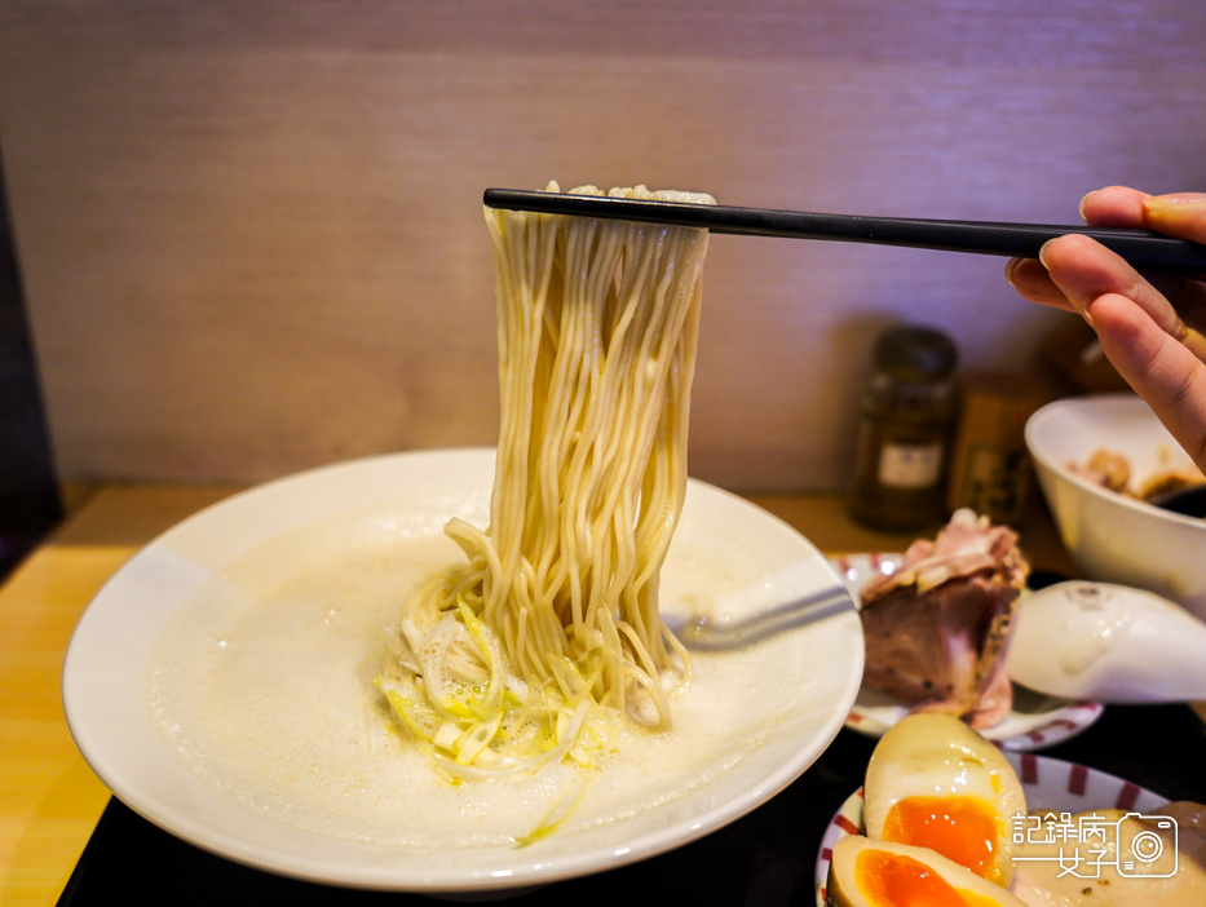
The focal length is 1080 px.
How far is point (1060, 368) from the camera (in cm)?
54.7
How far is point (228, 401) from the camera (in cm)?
55.5
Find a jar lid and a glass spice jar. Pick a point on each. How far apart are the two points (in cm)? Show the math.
Jar lid: pixel (915, 354), depth ≈ 50.9 cm
Glass spice jar: pixel (906, 432), depth ≈ 51.9 cm
Offset across the image ≈ 3.6 cm
Depth offset = 51.9 - 50.9 = 1.0 cm
Distance = sqrt(offset across the image^2 + depth offset^2) = sqrt(3.6^2 + 1.0^2) = 3.7 cm
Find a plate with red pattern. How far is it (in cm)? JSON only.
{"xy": [1006, 734], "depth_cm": 39.2}
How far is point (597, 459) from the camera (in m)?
0.348
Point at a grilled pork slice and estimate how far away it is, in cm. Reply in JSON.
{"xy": [948, 620], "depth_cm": 39.5}
